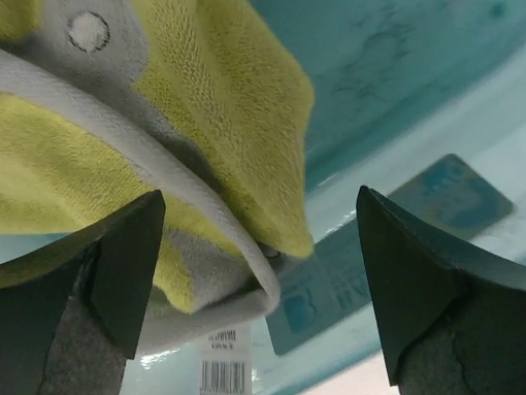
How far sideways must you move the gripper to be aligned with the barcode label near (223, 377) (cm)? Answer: left by 2.3 centimeters
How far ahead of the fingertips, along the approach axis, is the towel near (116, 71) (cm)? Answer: around 4.6 centimeters
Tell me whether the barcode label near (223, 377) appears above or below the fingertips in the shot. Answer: below
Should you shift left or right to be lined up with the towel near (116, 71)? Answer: left
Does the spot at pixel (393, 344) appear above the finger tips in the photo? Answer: no
